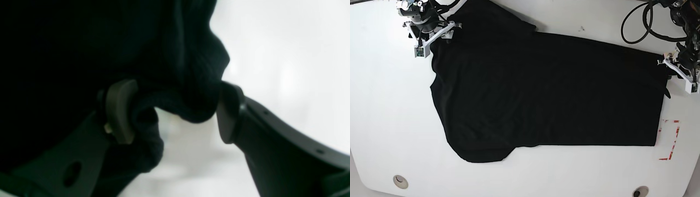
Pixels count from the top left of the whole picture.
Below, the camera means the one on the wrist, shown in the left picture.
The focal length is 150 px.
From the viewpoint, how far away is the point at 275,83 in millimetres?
156

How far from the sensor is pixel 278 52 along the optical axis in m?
0.151

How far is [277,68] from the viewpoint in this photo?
0.502ft

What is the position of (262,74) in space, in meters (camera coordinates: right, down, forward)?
(0.090, -0.025, 0.155)

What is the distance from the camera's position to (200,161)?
158 mm

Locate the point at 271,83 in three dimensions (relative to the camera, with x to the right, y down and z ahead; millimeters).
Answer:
(101, -15, 156)

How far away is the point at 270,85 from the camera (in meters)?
0.156

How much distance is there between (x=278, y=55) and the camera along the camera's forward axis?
151 millimetres

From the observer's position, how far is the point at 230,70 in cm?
15.5

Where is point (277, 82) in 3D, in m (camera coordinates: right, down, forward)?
(0.106, -0.017, 0.155)

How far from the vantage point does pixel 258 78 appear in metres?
0.155

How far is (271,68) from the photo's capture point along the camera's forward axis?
15.3 centimetres
